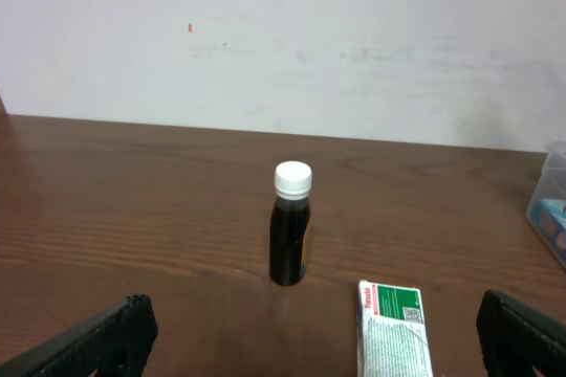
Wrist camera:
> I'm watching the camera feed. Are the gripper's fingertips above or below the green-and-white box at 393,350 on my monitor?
above
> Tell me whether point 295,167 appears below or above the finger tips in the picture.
above
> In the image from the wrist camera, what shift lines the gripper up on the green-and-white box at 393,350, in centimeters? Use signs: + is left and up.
(-5.9, -12.9)
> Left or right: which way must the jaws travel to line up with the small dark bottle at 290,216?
left
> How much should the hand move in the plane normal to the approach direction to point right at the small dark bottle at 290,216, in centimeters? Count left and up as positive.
(1.4, -7.1)
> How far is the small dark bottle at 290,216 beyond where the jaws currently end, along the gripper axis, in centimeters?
17.1
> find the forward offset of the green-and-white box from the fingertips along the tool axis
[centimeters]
8.9
